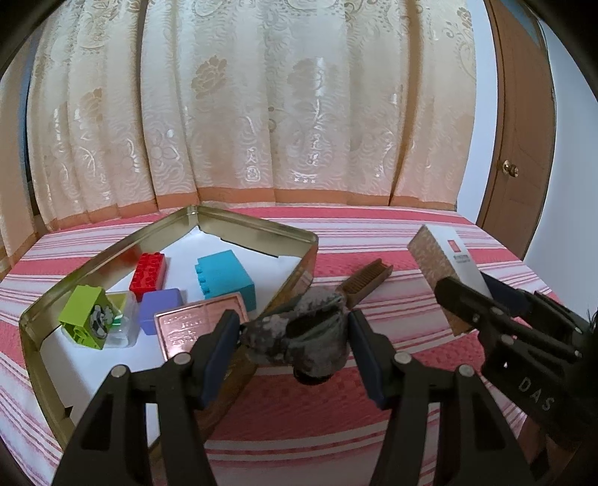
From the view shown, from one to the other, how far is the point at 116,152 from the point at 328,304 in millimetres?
460

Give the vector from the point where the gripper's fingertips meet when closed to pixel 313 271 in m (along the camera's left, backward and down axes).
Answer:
(-0.023, -0.117, -0.018)

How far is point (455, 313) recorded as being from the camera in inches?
4.13

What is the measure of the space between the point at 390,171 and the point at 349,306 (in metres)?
0.37

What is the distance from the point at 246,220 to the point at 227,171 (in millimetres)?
183

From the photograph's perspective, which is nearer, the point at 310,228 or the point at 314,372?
the point at 314,372

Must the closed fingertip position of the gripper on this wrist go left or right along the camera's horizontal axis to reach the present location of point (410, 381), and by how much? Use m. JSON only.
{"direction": "right", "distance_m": 0.040}

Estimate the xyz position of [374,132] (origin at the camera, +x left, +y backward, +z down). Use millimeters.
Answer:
(-169, -399, -252)

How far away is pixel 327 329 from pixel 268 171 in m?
0.37

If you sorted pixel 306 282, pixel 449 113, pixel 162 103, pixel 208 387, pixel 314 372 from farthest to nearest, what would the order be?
pixel 449 113 → pixel 162 103 → pixel 306 282 → pixel 314 372 → pixel 208 387

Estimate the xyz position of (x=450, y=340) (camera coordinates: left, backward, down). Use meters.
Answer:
(-0.161, -0.181, 0.087)

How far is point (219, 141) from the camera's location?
1.202 ft

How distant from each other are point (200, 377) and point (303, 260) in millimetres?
143

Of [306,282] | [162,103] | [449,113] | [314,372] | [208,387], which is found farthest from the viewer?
[449,113]

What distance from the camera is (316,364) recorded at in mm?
101

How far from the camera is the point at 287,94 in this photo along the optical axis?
0.34 m

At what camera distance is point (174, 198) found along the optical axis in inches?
15.47

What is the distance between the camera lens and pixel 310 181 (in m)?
0.44

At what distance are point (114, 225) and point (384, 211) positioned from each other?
58.3cm

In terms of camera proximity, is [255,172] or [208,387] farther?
[255,172]

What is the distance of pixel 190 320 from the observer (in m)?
0.15

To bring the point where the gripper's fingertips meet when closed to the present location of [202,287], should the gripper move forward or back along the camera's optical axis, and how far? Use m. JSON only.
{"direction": "forward", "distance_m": 0.060}

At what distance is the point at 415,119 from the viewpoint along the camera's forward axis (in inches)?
14.24

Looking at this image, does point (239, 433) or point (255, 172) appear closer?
point (239, 433)

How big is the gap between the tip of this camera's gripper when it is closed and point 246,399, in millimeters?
75

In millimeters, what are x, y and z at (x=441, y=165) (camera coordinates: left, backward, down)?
(-374, -450, -226)

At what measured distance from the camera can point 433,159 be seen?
439mm
